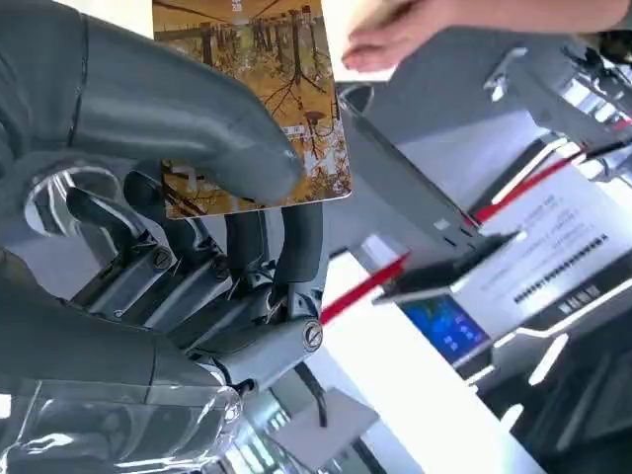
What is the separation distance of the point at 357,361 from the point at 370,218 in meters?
2.145

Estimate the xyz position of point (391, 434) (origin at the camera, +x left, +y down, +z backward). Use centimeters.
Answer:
(-54.4, 144.2, -311.5)

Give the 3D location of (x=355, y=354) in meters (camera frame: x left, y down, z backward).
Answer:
(-0.301, 0.924, -3.377)

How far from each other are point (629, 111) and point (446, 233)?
107.9 centimetres

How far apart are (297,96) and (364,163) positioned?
1.394 metres

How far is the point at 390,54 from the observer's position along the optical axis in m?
0.553

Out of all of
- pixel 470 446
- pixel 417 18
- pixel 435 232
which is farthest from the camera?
pixel 470 446

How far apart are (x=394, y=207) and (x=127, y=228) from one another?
1.278m

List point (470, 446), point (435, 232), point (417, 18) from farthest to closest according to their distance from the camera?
point (470, 446), point (435, 232), point (417, 18)

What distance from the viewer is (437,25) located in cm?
56.0

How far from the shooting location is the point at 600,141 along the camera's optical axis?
2.862 meters

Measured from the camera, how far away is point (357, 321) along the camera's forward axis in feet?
11.811

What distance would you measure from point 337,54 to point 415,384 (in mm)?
3287

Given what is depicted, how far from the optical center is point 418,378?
3.464m

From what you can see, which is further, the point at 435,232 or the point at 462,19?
the point at 435,232

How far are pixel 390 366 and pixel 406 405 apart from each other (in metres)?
0.308

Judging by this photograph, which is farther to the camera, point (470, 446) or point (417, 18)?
point (470, 446)

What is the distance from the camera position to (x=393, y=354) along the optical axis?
3528 millimetres

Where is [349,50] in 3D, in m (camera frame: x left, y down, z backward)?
(-0.041, -0.237, -0.546)

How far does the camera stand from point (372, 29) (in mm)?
529

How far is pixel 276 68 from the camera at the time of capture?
12.7 cm

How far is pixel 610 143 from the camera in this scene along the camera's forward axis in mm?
2818

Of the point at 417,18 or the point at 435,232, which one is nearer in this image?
the point at 417,18
